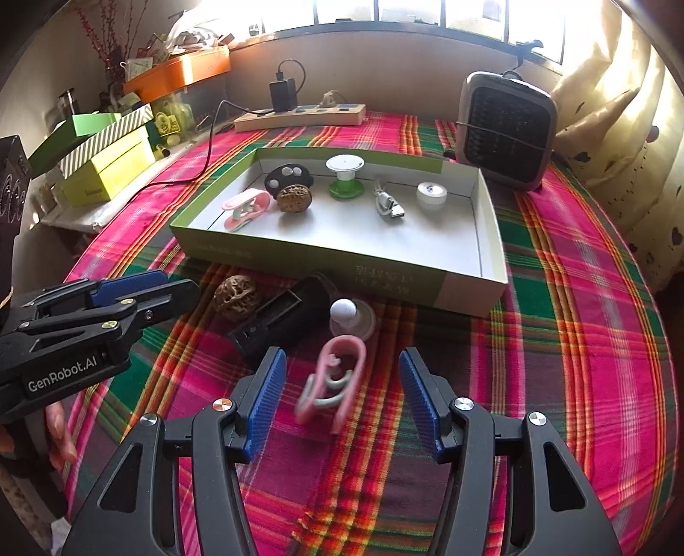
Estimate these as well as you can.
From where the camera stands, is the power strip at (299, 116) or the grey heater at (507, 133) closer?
the grey heater
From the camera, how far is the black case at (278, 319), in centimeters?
about 13.6 centimeters
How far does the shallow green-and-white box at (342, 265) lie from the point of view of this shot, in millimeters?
about 151 millimeters
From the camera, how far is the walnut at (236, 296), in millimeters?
about 145 millimeters
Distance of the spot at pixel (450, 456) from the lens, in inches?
about 2.4 inches
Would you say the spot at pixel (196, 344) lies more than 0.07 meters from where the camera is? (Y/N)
Y
